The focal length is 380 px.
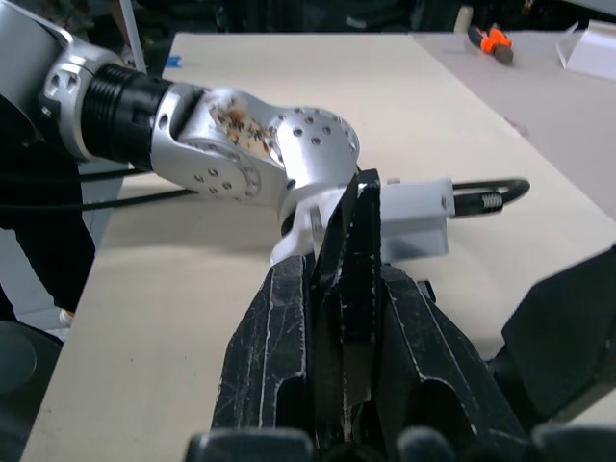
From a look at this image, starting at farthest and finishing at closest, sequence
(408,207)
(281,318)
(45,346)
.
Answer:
(45,346), (408,207), (281,318)

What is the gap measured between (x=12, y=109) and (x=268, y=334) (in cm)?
21.7

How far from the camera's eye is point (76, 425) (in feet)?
0.548

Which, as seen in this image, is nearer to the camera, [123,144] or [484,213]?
[484,213]

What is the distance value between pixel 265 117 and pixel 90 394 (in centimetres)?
16.6

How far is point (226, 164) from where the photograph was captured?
20.3 centimetres

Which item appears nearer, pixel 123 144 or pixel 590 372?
pixel 590 372

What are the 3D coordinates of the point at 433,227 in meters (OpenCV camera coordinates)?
(0.036, -0.001, 0.115)

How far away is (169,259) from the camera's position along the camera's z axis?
0.244 metres

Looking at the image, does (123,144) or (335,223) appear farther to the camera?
(123,144)

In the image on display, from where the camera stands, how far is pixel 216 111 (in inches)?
8.08

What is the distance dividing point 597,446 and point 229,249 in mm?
223

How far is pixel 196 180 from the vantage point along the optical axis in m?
0.215

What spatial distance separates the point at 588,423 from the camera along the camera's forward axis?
0.570 ft

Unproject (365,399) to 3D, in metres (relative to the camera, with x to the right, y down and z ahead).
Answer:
(0.011, 0.034, 0.077)

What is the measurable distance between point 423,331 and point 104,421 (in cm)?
16.9

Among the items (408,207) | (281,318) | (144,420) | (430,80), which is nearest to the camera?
(281,318)

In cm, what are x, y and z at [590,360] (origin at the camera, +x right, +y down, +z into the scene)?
(5.6, 2.6, 7.6)

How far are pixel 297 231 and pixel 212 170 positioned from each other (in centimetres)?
7.2

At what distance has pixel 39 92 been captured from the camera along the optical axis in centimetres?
20.1

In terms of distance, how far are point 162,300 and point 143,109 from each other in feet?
0.354

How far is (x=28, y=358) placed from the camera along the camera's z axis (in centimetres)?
31.9

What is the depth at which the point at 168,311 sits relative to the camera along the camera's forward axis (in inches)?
8.45
